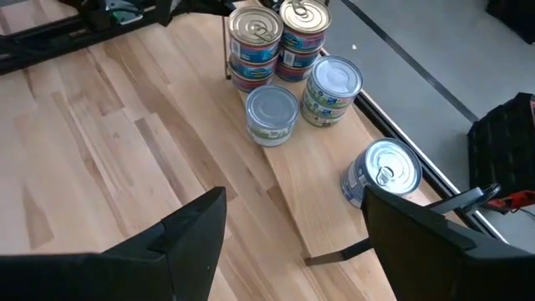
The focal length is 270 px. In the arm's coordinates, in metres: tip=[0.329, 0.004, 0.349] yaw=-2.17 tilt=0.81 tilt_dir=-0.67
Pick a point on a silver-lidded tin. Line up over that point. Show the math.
Silver-lidded tin: at (255, 23)
Where the gripper would land: (261, 261)
Offset right in the picture: about -0.025 m
Offset up in the picture: about 0.336 m
Picture right, in the arm's axes = (cos(yaw), sin(yaw)) = (cos(-2.17), sin(-2.17)) = (-0.564, -0.826)
Picture up, in the arm's axes = (-sin(yaw), cos(yaw)) = (0.826, -0.564)
Move = offset right * picture right + offset up * picture up = -0.025 * (-0.564, -0.826) + 0.336 * (0.826, -0.564) = (0.292, -0.169) m
Goal = tip + move = (0.329, 0.004) + (0.292, -0.169) = (0.621, -0.165) m
Length of the move = sqrt(0.292^2 + (-0.169)^2) = 0.337 m
Lined up before moving (within 0.02 m)? 0.337 >= 0.02, so no
